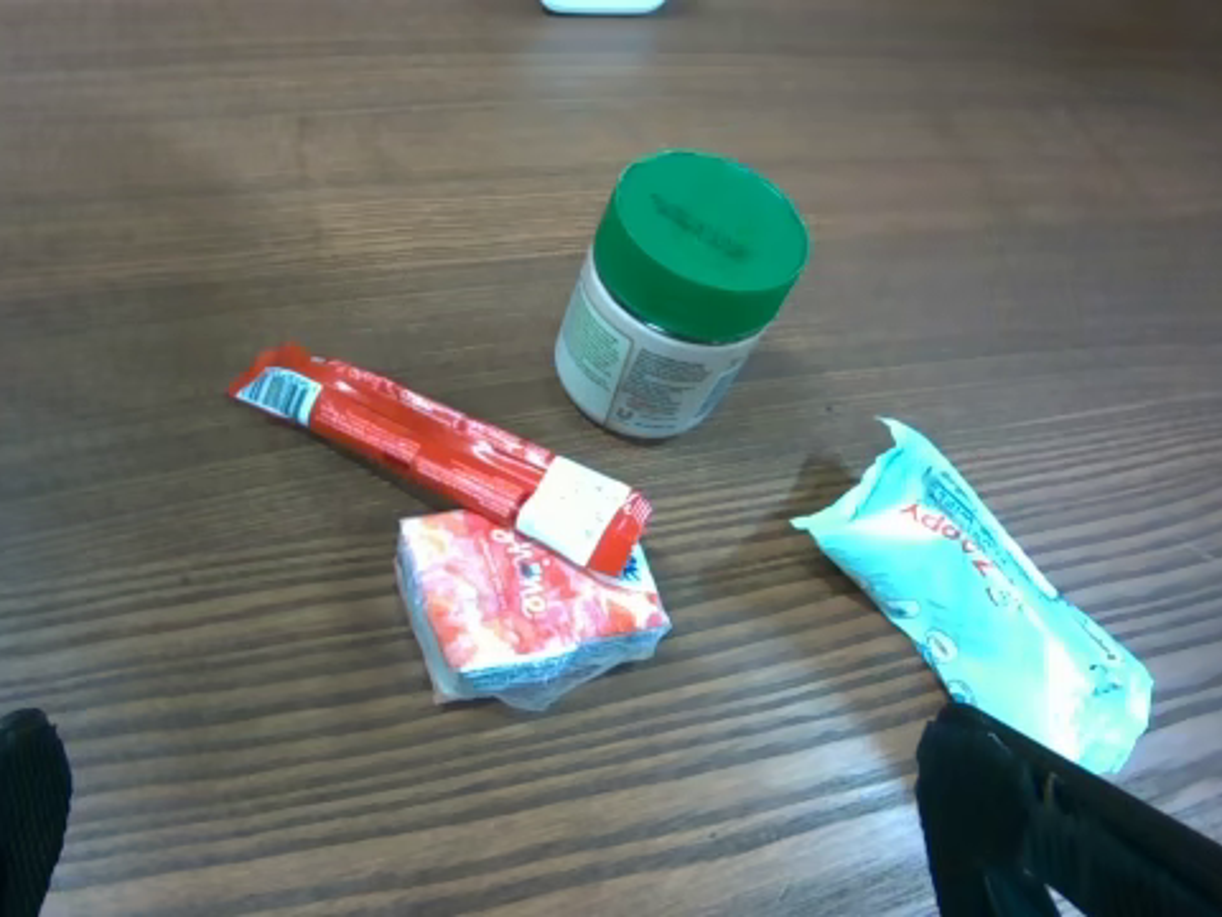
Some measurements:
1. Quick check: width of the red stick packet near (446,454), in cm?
2.6 cm.
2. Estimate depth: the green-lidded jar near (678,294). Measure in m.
0.252 m.
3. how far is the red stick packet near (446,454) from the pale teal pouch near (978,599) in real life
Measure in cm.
18.0 cm.
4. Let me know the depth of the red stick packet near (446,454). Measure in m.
0.262 m.
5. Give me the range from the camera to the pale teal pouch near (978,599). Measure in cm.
26.9 cm.
